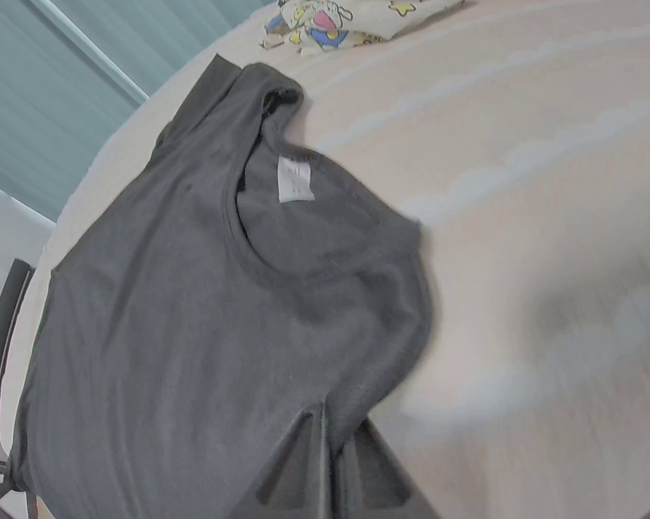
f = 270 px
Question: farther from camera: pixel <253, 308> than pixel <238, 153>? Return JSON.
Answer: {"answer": false}

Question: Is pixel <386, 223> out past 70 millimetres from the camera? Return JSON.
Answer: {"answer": true}

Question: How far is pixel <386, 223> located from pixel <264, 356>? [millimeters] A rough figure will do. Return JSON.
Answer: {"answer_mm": 76}

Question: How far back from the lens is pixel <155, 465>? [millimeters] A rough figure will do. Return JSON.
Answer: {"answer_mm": 104}

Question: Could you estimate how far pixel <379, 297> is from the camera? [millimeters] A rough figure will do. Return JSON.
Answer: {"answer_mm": 94}

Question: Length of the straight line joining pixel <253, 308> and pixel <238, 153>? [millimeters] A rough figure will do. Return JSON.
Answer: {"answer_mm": 133}

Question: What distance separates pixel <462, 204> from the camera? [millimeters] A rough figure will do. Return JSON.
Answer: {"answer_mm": 102}

